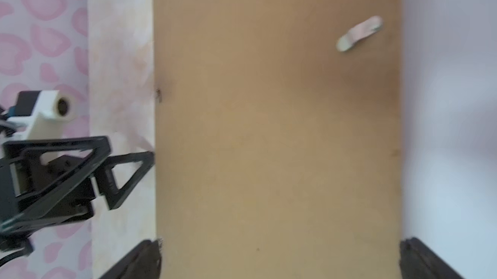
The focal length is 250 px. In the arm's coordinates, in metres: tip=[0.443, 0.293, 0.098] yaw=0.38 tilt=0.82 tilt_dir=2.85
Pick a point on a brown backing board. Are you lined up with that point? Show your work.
Brown backing board: pixel (278, 114)
Going straight down, the gripper lands at: (357, 198)
Gap right in the picture ~ -0.061 m
Gap up in the picture ~ 0.048 m
Picture right, in the arm's axes = (cos(yaw), sin(yaw)) = (cos(0.38), sin(0.38)) = (0.929, 0.371)
Picture up, in the arm's axes = (-sin(yaw), cos(yaw)) = (-0.371, 0.929)
Move = gap right * picture right + gap up * picture up = -0.061 * (0.929, 0.371) + 0.048 * (-0.371, 0.929) = (-0.074, 0.022) m
New position = tip + move = (0.443, 0.293) + (-0.074, 0.022) = (0.369, 0.315) m
Length of the move = sqrt((-0.074)**2 + 0.022**2) = 0.077 m
Lined up (within 0.02 m)? 0.077 >= 0.02, so no
